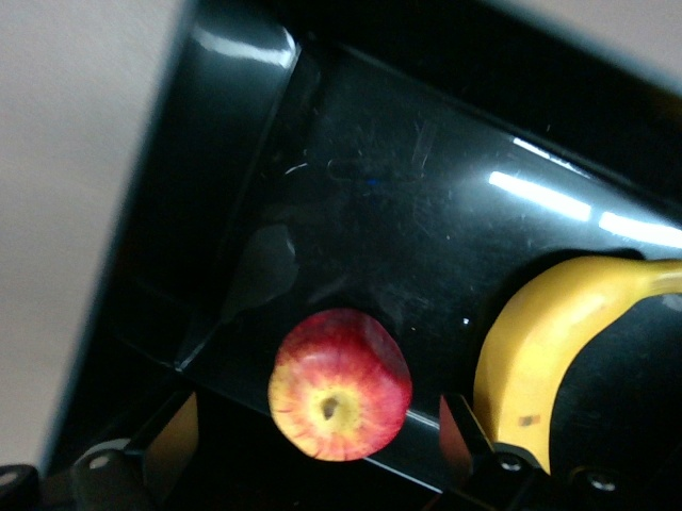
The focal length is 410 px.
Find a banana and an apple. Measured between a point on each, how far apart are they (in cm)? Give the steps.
Banana: pixel (548, 322), depth ≈ 20.1 cm
Apple: pixel (339, 389), depth ≈ 18.4 cm
Gap across the image ≈ 10.6 cm
Depth gap = 20.1 − 18.4 = 1.7 cm
Straight-line distance = √(gap across the image² + depth gap²) = √(10.6² + 1.7²) = 10.7 cm
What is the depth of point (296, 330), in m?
0.211
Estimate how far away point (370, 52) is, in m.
0.211
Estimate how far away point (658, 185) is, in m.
0.202
